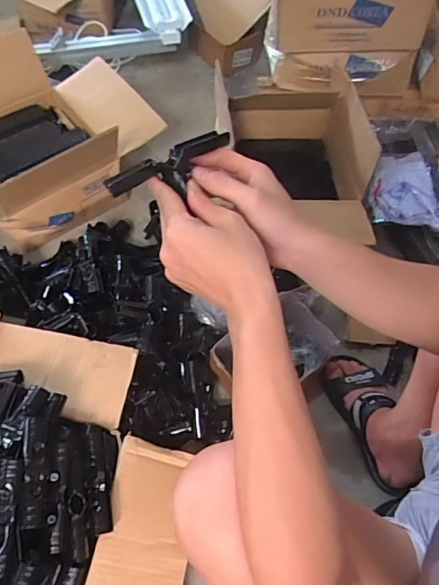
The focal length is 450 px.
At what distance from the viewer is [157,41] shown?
45.49 inches

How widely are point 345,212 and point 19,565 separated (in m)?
0.780

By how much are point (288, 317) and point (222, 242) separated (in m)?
0.505

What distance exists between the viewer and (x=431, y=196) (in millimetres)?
980

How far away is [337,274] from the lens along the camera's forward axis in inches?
17.22

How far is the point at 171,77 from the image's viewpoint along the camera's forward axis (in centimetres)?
134.8

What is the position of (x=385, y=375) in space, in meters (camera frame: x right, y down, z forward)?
(0.325, 0.163, 0.874)

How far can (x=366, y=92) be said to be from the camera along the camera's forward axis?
1051 mm

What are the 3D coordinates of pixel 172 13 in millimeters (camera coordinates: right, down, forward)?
(-118, -710, 1111)

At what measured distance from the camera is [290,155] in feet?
3.781

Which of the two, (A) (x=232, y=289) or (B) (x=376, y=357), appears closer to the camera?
(A) (x=232, y=289)

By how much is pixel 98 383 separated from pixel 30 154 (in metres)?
0.630

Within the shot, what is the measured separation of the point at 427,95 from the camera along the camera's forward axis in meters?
1.068

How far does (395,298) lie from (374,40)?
0.760m

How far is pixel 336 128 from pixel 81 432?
84.4cm

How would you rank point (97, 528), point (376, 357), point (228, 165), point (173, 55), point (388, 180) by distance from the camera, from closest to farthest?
point (228, 165) < point (97, 528) < point (376, 357) < point (388, 180) < point (173, 55)

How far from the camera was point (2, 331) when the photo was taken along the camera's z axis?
0.736 meters

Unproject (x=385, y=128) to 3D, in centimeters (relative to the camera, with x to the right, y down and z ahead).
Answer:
(39.7, -39.3, 105.2)

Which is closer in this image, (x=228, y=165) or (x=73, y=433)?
(x=228, y=165)

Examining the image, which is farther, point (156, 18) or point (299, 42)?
point (156, 18)

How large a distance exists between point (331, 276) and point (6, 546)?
1.626 feet

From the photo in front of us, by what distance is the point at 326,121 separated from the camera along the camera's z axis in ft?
3.731

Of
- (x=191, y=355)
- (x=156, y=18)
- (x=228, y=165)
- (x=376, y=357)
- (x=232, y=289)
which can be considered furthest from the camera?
(x=156, y=18)
